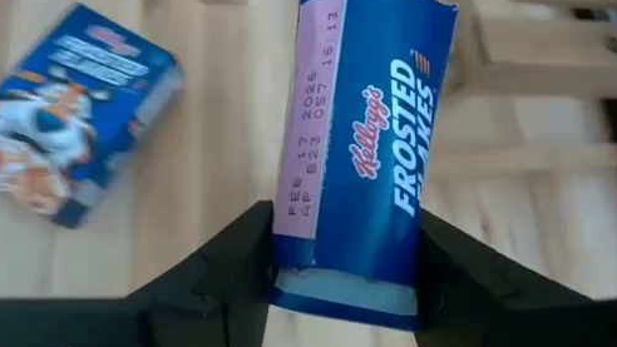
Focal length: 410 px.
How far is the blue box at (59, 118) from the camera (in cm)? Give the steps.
True size ≈ 11.7 cm
Opposite edges: (6, 193), (124, 29)
Size in pixels = √((124 - 6)² + (193 - 29)²) = 202 px
Distance from the camera = focal length · true size / size in pixels = 410 · 11.7 / 202 = 23.7 cm
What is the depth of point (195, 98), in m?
0.294
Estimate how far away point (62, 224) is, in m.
0.232
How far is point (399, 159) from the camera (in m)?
0.083
